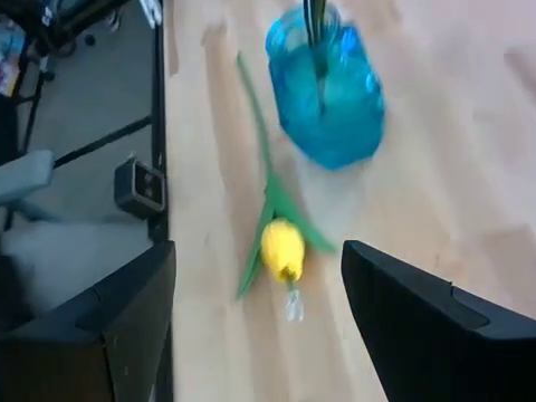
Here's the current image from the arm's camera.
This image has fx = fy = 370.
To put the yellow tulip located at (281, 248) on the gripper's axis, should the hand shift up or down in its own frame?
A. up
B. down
B.
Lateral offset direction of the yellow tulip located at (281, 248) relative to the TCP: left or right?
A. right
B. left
A.
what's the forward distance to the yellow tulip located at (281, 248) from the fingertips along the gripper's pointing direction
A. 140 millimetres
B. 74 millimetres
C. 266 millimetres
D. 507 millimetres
A.
